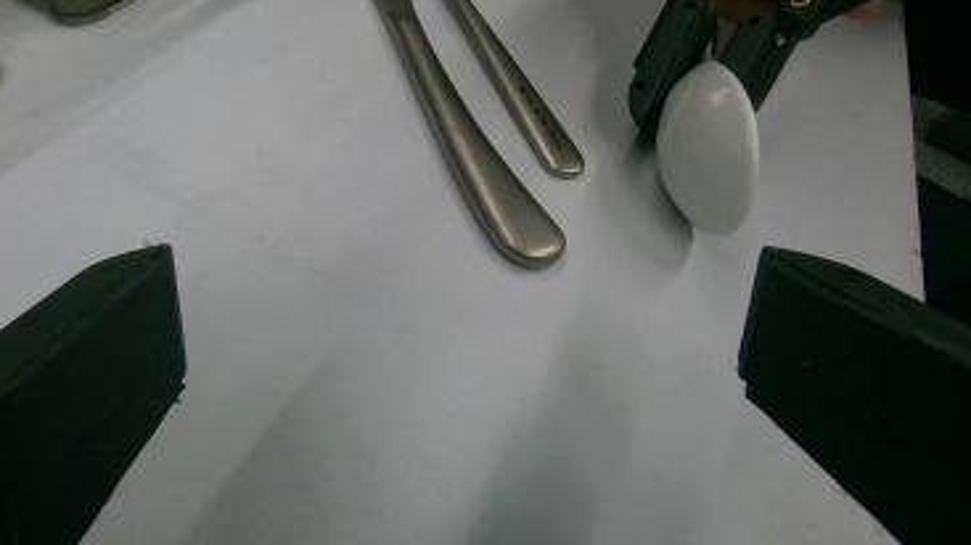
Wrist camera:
Prompt: is the white spoon thinner than 5.3 cm across
Response: yes

Prompt: real length of the white spoon?
Response: Around 4.7 cm, longest side.

